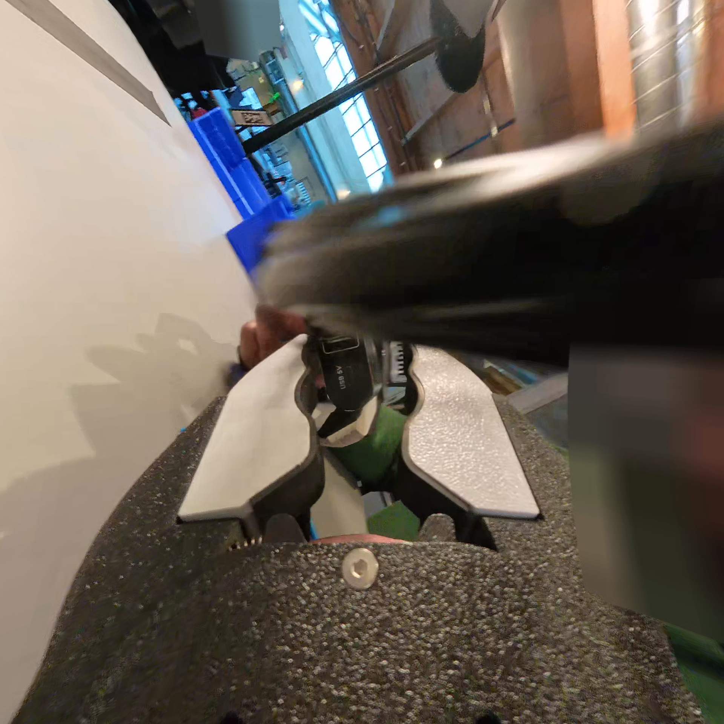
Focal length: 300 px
Estimate the camera's range to the spot at pixel (333,418). In cm, please. A rough figure will do. Just the number.

16

From the camera, how far is the spot at pixel (477,117) (cm)? A rough figure will do. Just the number.

372

what is distance of the spot at pixel (499,122) to the camera
In cm, please. A rough figure will do. Just the number.

338

Say which is nearer to the lens: the spot at pixel (191,464) or the spot at pixel (251,186).

spot at pixel (191,464)

Is the spot at pixel (86,61) less than 50 cm from the camera? Write 1 for yes and 0 for no.

1

For the log: distance between the spot at pixel (191,464) and the spot at pixel (333,31) (cm)? A rough figure will do. Just the number.

729

camera to the spot at pixel (333,31) distance pls
In cm, please. A rough figure will do. Just the number.

494

Please determine how far apart the spot at pixel (86,61) and the spot at pixel (499,122) are. In cm, please. A rough figure will do. Just the number.

431

